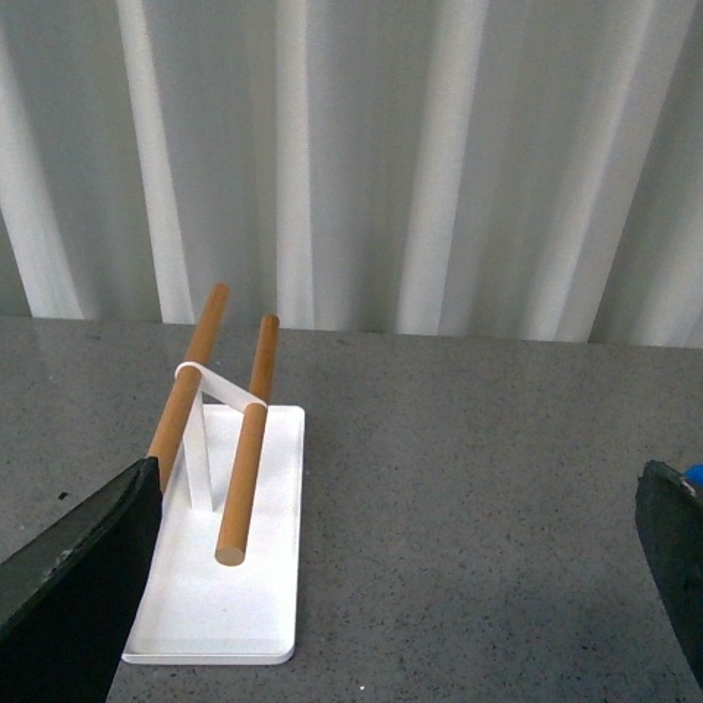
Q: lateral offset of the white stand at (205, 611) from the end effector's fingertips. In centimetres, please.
left 9.6 centimetres
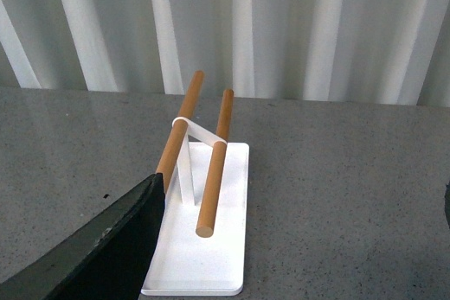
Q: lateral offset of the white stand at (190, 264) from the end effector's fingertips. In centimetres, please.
left 9.6 centimetres
